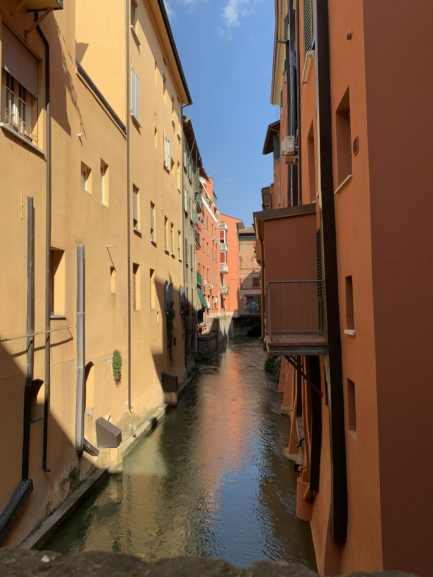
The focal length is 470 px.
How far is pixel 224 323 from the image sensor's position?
4781 centimetres

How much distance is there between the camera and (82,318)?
9.57 m

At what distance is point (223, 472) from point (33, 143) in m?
8.34

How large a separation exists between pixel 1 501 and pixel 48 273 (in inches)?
139

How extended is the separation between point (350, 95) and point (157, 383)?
1400 centimetres

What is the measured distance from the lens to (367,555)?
453cm

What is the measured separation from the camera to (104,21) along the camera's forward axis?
13828mm

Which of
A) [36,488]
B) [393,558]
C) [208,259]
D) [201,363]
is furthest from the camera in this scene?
[208,259]

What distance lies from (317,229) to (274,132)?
16265mm

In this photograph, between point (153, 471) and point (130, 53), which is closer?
point (153, 471)

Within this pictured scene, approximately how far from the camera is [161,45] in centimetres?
1966

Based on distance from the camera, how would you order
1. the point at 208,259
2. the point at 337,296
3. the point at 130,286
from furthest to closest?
the point at 208,259, the point at 130,286, the point at 337,296

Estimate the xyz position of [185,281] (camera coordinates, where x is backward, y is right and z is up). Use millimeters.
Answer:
(-25781, -1688, 407)

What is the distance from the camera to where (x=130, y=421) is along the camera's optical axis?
13359mm

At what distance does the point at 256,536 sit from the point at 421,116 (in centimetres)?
735

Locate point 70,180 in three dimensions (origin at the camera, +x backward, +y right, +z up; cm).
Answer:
(-920, -288, 214)

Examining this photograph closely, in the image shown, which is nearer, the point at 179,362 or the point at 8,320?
the point at 8,320

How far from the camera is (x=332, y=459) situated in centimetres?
586

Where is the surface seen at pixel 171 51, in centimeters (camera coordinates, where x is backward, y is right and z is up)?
(-2050, -199, 1043)

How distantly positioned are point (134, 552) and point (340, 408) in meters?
4.39

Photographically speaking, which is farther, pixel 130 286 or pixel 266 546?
pixel 130 286

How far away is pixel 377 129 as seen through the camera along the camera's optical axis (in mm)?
4453

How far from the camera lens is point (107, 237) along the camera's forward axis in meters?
11.7
